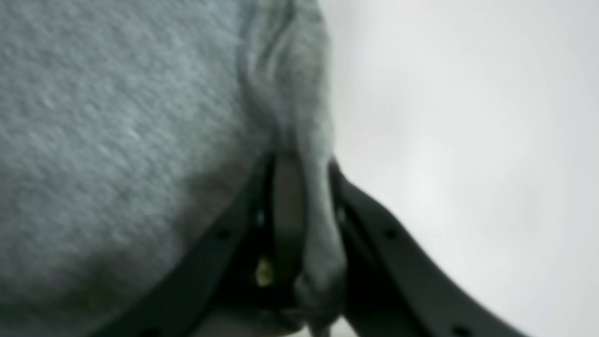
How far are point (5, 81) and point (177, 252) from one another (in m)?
0.085

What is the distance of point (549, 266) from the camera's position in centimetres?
16.2

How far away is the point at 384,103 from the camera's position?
6.29 inches

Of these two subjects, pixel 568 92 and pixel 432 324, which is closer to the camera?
pixel 432 324

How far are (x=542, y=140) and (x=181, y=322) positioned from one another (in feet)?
0.561

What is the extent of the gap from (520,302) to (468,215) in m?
0.045

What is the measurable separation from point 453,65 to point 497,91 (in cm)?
2.3

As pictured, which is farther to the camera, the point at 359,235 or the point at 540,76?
the point at 540,76

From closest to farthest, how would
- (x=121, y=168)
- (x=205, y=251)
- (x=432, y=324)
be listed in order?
1. (x=432, y=324)
2. (x=205, y=251)
3. (x=121, y=168)

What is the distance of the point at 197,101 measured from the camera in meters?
0.130

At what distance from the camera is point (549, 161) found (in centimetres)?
16.7

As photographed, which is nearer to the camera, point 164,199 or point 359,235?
point 359,235

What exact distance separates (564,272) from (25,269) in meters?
0.212

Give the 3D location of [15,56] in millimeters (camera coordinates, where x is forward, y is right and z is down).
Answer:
(137, -99, -39)

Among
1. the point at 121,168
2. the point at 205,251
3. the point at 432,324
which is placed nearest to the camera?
the point at 432,324

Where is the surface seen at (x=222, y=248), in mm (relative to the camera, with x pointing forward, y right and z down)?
(80, -16, 17)

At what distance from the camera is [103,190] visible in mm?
125

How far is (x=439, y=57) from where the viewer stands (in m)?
0.165

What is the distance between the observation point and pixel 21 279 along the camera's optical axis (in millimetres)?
120

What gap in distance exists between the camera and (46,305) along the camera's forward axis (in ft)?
0.395

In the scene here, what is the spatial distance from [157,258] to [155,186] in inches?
0.95

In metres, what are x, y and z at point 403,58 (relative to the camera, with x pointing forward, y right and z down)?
(0.163, 0.044, -0.046)

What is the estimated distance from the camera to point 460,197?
0.525 feet
